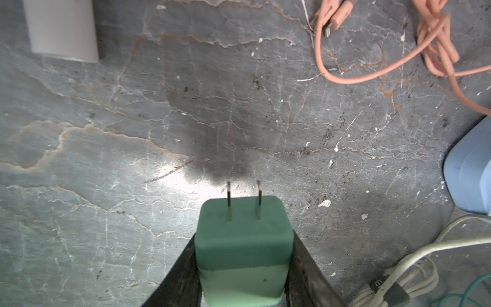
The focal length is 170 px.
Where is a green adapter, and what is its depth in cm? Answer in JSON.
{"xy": [244, 231], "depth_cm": 7.1}
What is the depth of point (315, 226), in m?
0.169
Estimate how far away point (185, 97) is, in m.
0.118
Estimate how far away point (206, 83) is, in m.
0.118
